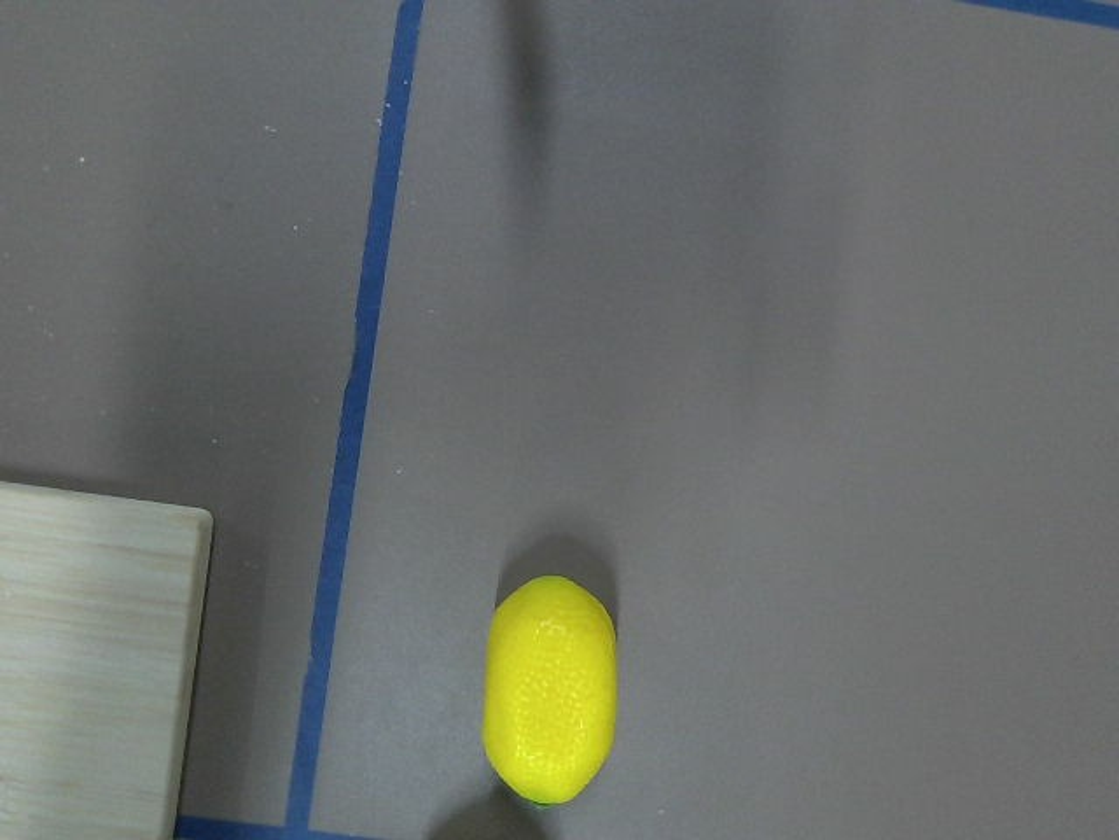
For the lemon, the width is 1.9 inches.
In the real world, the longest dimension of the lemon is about 3.3 inches.
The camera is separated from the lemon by 11.7 inches.
